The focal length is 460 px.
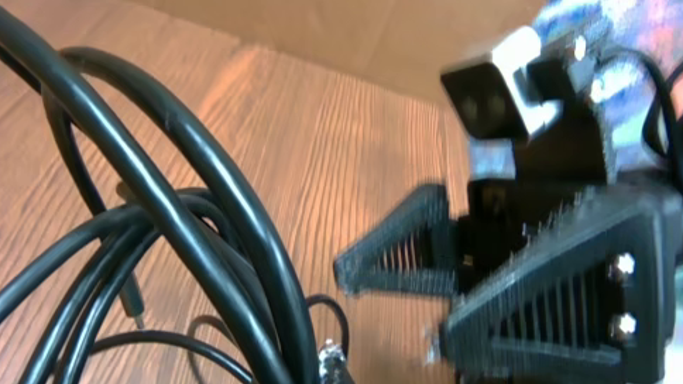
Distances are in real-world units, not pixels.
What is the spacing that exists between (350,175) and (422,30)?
0.957 ft

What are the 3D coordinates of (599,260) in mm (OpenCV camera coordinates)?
(83, 22, 152)

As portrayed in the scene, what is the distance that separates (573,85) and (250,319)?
0.167m

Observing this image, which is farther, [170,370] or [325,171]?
[325,171]

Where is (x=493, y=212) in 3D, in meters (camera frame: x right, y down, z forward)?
(0.077, 0.011, 0.239)

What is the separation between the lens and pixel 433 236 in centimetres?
24.7

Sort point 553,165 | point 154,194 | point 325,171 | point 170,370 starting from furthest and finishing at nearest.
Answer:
point 325,171
point 170,370
point 553,165
point 154,194

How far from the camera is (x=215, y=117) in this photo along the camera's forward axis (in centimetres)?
64.3

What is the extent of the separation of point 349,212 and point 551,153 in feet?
1.323

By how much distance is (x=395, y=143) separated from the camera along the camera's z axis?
2.437 feet

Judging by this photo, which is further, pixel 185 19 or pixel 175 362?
pixel 185 19

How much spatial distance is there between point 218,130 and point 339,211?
0.660 feet

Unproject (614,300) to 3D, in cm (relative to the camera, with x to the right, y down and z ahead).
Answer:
(9.1, 3.6, 15.6)

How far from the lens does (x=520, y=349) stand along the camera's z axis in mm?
152

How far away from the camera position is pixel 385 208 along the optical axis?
2.081 feet

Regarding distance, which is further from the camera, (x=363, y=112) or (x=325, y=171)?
(x=363, y=112)

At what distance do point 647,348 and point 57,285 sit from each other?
45.0 cm

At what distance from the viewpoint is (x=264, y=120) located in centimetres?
67.4

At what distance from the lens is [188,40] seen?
2.462 ft

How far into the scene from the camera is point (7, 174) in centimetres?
47.2

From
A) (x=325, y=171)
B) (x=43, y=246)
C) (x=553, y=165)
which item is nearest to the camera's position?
(x=553, y=165)

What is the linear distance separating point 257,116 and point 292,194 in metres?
0.153

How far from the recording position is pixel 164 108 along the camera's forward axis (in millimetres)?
81
